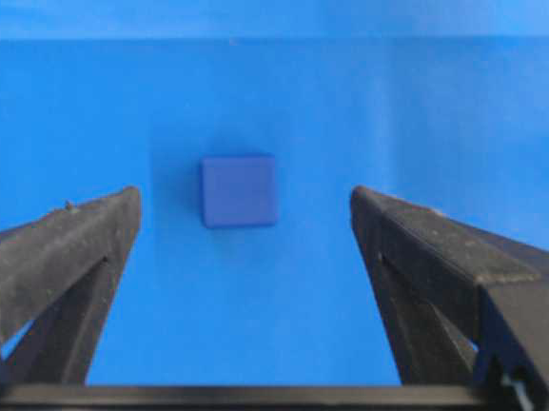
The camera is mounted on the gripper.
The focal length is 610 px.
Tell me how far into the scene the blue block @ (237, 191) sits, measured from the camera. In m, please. around 0.309 m
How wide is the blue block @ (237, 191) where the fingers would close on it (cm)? around 3.8 cm
